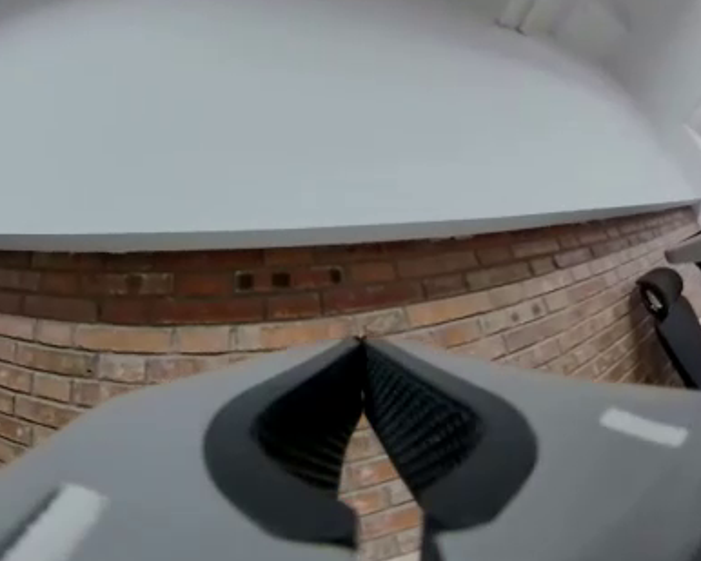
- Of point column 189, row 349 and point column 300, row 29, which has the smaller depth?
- point column 189, row 349
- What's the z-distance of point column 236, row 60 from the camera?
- around 0.539 m
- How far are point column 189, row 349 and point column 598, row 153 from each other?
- around 1.507 m
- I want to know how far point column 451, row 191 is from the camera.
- around 0.560 m
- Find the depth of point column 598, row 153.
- around 0.808 m
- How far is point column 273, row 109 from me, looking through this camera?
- around 0.521 m
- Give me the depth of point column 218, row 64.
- around 0.523 m
